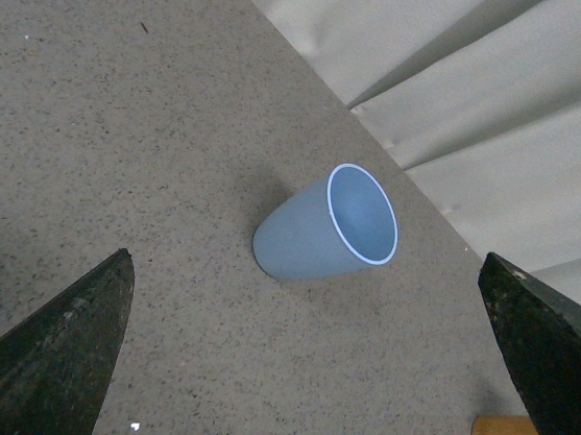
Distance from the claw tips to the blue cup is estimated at 185 mm.
